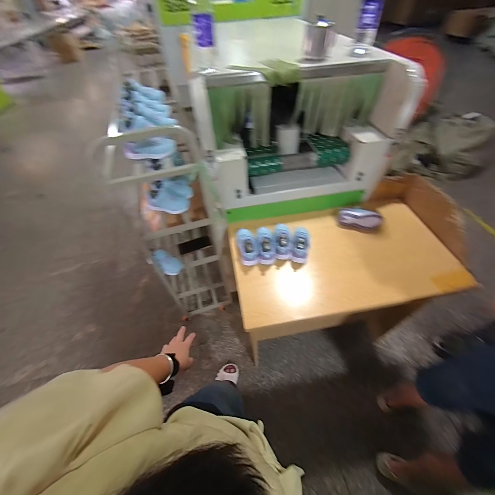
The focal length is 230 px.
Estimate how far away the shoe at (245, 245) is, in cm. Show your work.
Edges: (242, 228), (252, 265)
Physical size parallel to the image plane ~ 15.0 cm
Apparent size = sqrt((252 - 242)**2 + (265 - 228)**2) = 38 px
Depth = focal length * physical size / apparent size = 230 * 15.0 / 38 = 90.8 cm
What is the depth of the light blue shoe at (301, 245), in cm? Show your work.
Edges: (301, 227), (299, 264)
Physical size parallel to the image plane ~ 14.5 cm
Apparent size = sqrt((301 - 299)**2 + (264 - 227)**2) = 37 px
Depth = focal length * physical size / apparent size = 230 * 14.5 / 37 = 90.1 cm
